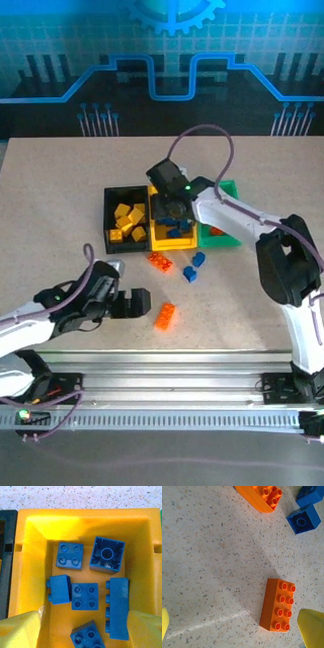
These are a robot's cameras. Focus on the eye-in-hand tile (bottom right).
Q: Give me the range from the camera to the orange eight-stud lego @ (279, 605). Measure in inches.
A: 6 inches
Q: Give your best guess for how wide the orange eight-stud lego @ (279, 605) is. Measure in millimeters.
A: 37 millimeters
